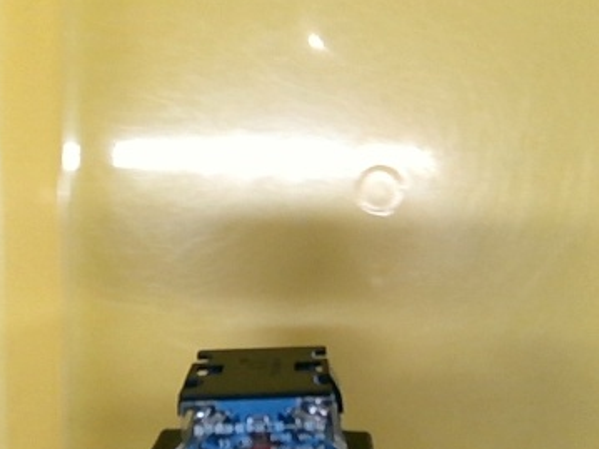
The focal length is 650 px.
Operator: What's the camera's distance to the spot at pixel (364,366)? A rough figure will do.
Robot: I'd say 0.23 m.
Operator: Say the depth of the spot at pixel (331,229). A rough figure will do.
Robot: The camera is 0.22 m from the spot at pixel (331,229).
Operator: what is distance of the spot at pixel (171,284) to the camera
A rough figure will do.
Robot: Roughly 0.23 m.
